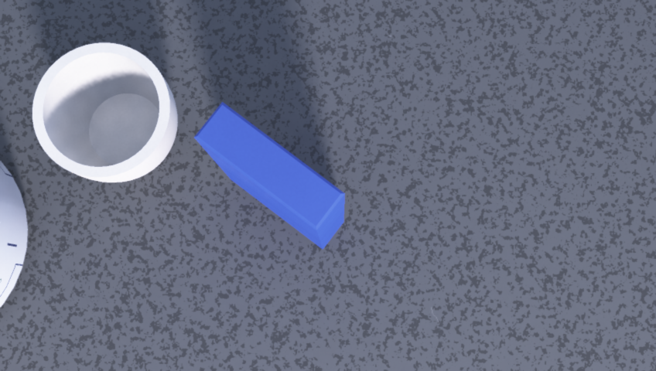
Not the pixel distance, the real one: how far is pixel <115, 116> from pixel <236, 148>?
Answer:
3.9 inches
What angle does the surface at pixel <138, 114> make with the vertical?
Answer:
90°
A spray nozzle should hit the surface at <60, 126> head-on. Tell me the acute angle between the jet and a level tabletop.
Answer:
7°
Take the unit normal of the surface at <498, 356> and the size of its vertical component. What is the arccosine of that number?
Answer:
0°
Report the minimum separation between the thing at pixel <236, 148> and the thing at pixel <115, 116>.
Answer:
0.8 inches
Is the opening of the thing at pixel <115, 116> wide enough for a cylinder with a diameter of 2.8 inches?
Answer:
no
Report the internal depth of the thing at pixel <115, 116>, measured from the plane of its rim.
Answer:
1.3 inches
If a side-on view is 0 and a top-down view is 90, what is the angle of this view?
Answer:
82°
